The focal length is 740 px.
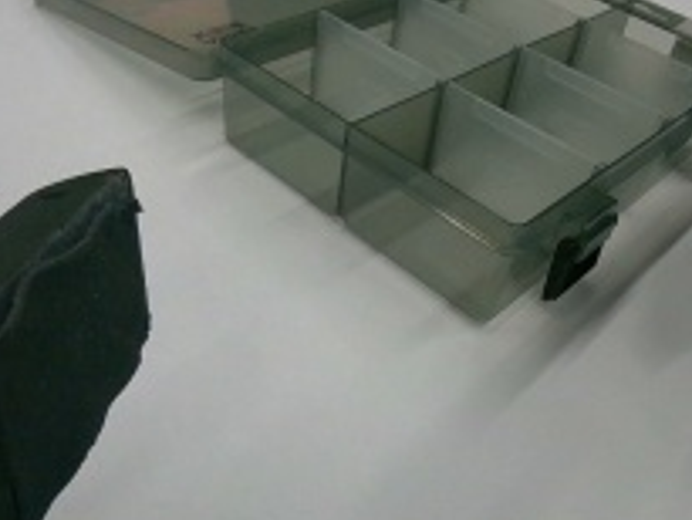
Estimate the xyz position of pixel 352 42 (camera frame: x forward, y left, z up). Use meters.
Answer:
(0.275, -0.003, 0.082)

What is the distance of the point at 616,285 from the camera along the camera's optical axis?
24.8 cm

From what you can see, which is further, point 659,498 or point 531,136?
point 531,136

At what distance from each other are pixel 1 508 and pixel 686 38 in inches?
13.16

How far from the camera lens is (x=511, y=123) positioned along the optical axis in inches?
9.45

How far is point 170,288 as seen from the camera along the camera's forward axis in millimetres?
226

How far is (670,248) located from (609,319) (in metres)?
0.051

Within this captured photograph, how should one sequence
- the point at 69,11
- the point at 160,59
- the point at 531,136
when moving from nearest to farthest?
1. the point at 531,136
2. the point at 160,59
3. the point at 69,11

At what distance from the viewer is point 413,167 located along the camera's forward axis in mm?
213

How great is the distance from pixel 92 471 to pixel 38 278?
4.78 inches

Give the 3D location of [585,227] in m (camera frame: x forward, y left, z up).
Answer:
(0.217, -0.072, 0.010)

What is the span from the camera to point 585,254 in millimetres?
228

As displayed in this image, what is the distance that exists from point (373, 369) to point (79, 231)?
0.138 m

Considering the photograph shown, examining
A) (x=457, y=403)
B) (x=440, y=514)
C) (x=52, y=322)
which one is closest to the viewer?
(x=52, y=322)

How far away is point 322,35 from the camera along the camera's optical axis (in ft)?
0.928

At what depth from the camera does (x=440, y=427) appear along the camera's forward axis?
0.200 meters

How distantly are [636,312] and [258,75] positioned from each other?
0.148 m

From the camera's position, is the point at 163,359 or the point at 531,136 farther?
the point at 531,136

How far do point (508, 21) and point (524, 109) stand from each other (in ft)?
0.226

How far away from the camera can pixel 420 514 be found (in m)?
0.180

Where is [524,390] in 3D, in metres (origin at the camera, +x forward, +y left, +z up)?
(0.211, -0.052, -0.038)

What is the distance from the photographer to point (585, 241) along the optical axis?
0.726ft

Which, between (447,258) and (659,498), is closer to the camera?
(659,498)
